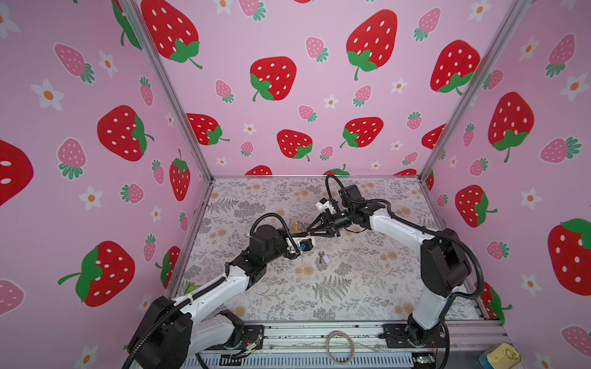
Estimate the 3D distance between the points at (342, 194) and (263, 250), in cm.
31.3
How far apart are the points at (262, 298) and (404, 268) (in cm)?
57.0
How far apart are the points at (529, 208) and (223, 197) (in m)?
1.190
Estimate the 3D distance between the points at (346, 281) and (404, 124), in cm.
75.1
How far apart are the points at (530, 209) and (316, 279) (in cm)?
72.2
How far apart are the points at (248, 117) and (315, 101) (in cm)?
30.9
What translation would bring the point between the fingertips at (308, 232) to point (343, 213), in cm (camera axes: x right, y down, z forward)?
11.5, -7.0, -4.2
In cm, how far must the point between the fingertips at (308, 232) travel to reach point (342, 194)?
18.0
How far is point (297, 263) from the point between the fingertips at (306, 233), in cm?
19.4
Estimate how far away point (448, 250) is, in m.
0.535
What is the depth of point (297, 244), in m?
0.673
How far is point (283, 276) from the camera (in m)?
0.895
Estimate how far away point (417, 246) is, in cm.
52.7
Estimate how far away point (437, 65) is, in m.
0.851
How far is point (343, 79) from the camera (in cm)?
89.0
